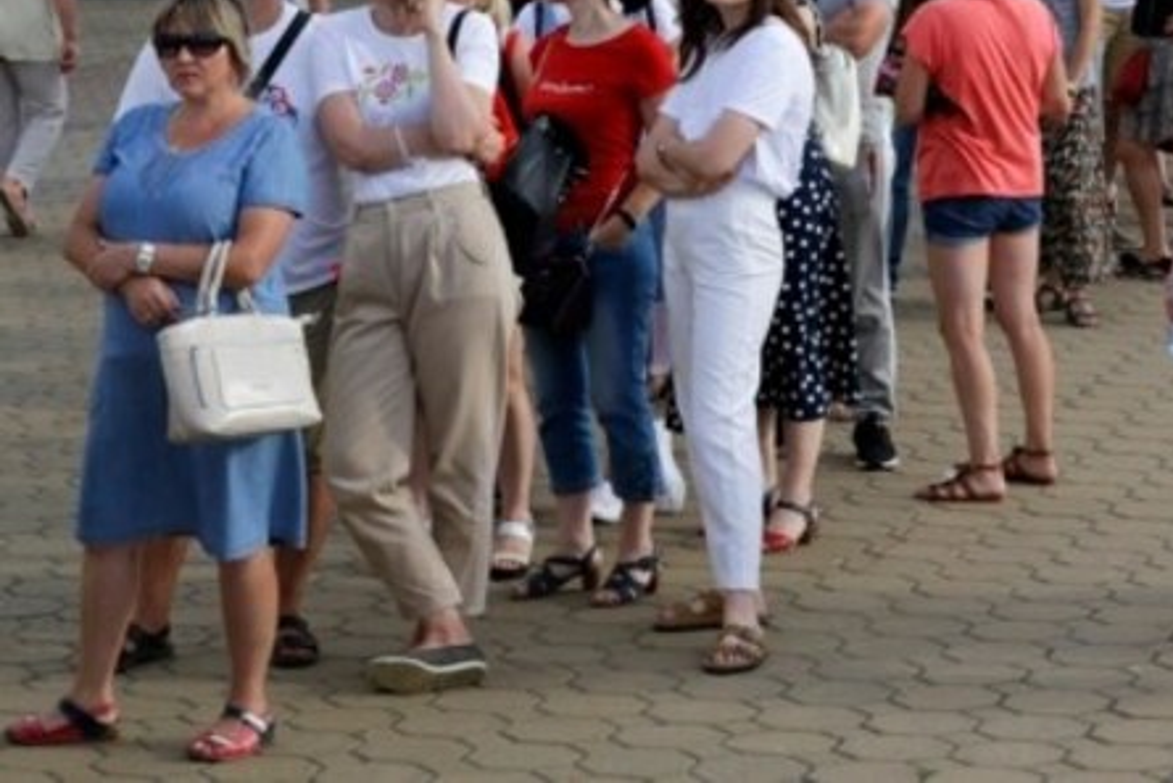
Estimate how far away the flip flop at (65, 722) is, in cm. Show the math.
Edge pixels: (0, 733), (116, 726)
Actual span ≈ 24.9 cm
Apparent span = sqrt((116 - 0)^2 + (733 - 726)^2) = 116 px
Focal length ≈ 4100 px
Depth = focal length * actual span / apparent span = 4100 * 24.9 / 116 = 880.1 cm
